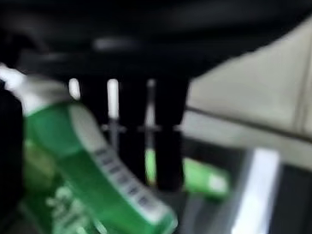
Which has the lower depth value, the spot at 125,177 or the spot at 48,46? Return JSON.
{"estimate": "spot at 48,46"}
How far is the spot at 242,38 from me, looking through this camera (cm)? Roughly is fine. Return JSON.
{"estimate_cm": 7}
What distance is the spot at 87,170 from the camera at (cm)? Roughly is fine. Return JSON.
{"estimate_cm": 9}
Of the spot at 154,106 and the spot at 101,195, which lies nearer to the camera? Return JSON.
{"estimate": "spot at 101,195"}
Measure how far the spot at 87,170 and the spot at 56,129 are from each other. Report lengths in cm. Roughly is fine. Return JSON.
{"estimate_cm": 2}
